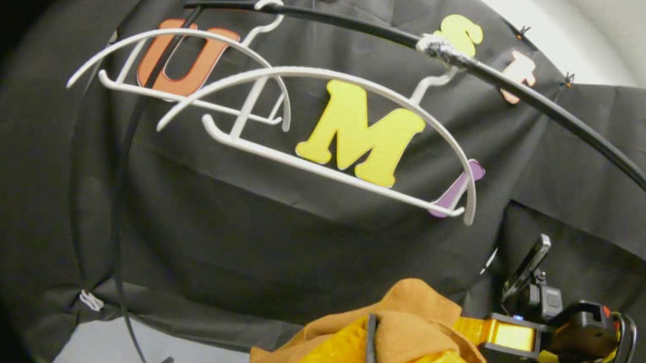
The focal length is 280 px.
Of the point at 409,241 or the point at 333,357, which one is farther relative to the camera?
the point at 409,241

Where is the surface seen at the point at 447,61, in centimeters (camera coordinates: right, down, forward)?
(10.9, -13.3, 21.4)

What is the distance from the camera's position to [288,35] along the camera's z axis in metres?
0.687

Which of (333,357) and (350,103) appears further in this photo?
(350,103)

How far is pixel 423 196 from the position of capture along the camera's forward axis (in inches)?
33.68

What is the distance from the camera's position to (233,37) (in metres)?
0.663

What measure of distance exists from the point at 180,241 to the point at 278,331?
1.735ft

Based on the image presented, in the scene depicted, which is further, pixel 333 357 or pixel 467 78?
pixel 467 78

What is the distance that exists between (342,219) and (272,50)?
2.001 ft

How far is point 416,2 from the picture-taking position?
680mm

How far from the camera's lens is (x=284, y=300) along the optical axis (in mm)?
858

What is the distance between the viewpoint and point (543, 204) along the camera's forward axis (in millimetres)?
720

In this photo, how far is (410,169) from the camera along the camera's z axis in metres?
0.817

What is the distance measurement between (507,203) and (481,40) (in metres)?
0.713

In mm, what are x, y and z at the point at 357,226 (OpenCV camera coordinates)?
(104, 157, 811)

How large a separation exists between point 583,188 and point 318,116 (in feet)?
2.889

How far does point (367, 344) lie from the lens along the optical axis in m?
0.095

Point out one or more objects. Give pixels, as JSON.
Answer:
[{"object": "pale floor", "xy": [124, 361]}, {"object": "brown garment", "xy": [408, 315]}, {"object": "black rail", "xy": [521, 92]}]
